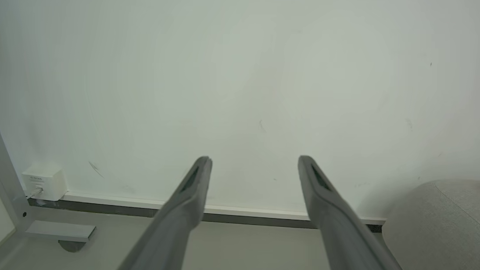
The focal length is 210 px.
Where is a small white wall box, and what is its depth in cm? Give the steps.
Position in the image: (43, 176)
Opposite edges: (44, 164), (44, 199)
Apparent span = 199 - 164 = 35 px
Real span ≈ 10.5 cm
Distance = focal length * real span / apparent span = 210 * 10.5 / 35 = 63.0 cm
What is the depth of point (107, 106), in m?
0.549
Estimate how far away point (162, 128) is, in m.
0.584
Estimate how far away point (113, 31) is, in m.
0.473
